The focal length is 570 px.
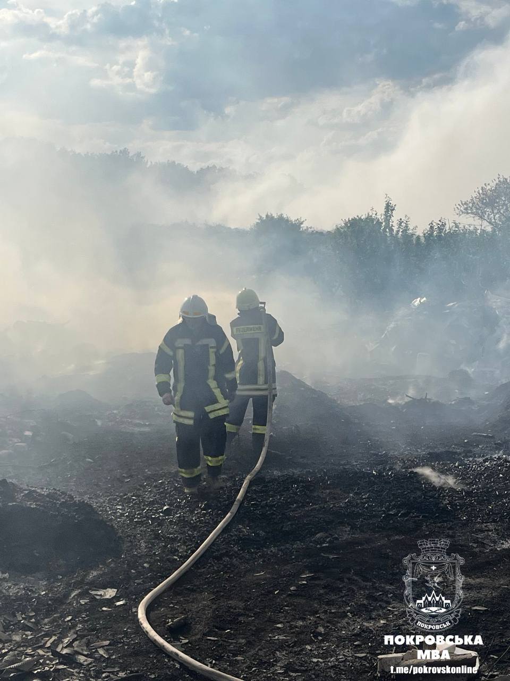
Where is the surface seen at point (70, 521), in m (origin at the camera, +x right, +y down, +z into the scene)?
(-1.70, 1.67, 5.29)

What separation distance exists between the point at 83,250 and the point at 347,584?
87.0ft

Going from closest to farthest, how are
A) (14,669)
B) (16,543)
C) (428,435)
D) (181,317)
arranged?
(14,669) < (16,543) < (181,317) < (428,435)

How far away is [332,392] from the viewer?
15461mm

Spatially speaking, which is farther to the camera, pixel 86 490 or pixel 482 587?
pixel 86 490

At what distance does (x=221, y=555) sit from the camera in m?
4.90

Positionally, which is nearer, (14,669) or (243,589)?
(14,669)

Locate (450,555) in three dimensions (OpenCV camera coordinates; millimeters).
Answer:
(1606, 1759, 4688)

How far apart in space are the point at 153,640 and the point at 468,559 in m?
2.57

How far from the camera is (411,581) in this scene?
14.1 feet

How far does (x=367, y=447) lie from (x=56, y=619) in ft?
18.7

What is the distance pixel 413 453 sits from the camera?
27.0 ft

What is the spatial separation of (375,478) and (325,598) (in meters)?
2.69

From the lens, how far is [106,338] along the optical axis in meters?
19.8

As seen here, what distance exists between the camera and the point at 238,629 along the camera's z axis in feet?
12.3

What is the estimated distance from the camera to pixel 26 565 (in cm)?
473

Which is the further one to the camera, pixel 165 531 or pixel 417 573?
pixel 165 531

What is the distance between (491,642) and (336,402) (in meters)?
9.25

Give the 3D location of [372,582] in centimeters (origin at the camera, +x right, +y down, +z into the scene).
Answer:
(88, 182, 431)

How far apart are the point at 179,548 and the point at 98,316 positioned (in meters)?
17.1

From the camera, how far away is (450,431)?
9875 millimetres

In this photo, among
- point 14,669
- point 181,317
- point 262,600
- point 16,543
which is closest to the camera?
point 14,669

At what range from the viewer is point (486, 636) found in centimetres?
354
